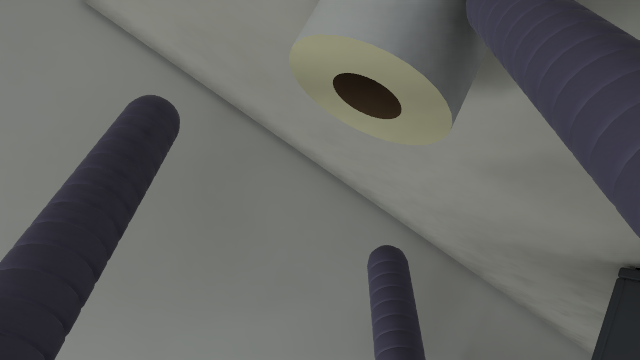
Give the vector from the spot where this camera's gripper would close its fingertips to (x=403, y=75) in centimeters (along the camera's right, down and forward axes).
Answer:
(1.6, -1.4, -2.7)

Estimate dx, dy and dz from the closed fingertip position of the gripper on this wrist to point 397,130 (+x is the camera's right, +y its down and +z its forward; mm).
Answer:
(21, -3, 6)

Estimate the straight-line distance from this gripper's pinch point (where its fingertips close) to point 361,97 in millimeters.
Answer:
19

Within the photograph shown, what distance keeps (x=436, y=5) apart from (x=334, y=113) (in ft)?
0.19

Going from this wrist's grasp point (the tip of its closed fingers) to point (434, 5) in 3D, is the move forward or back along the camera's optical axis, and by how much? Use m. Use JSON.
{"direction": "back", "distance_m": 0.029}

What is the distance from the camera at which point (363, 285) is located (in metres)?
0.47

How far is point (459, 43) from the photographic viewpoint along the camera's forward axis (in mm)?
115

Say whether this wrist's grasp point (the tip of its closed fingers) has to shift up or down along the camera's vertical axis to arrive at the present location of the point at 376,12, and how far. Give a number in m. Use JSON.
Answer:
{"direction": "up", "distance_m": 0.031}

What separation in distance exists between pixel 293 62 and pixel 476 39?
0.06 metres

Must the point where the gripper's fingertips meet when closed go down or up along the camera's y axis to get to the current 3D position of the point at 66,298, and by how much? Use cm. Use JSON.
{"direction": "down", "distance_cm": 3.6}

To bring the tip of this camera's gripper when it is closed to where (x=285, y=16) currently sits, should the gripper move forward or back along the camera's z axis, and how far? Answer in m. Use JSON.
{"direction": "forward", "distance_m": 0.068}

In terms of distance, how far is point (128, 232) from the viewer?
0.35 metres

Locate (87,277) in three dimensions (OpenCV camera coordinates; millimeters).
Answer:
(-46, 19, 80)

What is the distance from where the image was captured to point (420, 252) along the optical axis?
19.99 inches

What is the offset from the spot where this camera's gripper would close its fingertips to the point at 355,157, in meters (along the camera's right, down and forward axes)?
(0.024, -0.005, 0.213)

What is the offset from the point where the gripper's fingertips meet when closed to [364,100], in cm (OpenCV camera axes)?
(0.9, -1.4, 0.8)

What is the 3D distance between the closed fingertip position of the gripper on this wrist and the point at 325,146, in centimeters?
22.5

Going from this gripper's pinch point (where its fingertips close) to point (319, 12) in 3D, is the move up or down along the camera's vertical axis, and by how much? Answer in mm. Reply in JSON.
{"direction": "up", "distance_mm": 35}

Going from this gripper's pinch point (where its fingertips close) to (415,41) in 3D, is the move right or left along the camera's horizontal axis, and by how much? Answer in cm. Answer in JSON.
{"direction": "right", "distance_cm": 1.8}

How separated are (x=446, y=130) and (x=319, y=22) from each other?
0.169 feet
